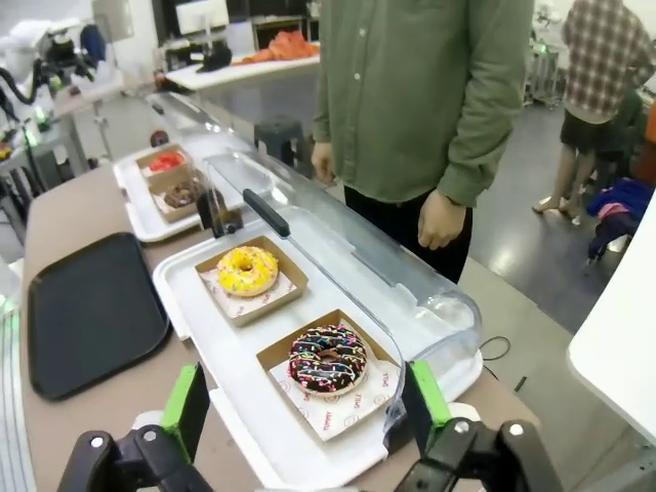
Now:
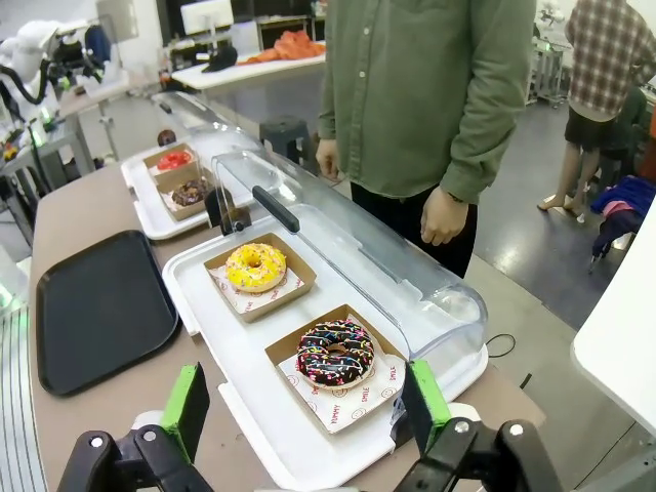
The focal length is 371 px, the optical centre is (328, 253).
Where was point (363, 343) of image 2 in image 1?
[355, 349]
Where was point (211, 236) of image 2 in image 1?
[203, 238]
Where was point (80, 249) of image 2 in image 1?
[72, 251]
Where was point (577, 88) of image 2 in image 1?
[573, 90]
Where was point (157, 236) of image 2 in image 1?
[148, 238]
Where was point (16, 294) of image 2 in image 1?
[9, 296]
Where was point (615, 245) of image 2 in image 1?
[611, 247]
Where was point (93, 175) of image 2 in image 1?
[87, 176]
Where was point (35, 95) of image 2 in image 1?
[27, 96]
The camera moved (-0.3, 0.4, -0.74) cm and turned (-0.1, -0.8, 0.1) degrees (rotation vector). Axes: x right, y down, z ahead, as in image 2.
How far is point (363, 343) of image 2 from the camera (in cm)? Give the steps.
Match in image 1: (355, 349)
Lens distortion: small
Without the rotation = (355, 349) rotated by (0.1, 0.8, -0.1) degrees = (360, 348)
Disparity in y = 348 − 343 = 5 px, too small to triangulate
Estimated depth ≈ 44.2 cm
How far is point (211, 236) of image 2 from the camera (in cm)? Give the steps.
Match in image 1: (203, 238)
Lens distortion: small
Without the rotation = (203, 238) rotated by (0.1, 0.8, -0.1) degrees = (209, 238)
Disparity in x = 209 − 211 = -2 px, too small to triangulate
Estimated depth ≈ 69.3 cm
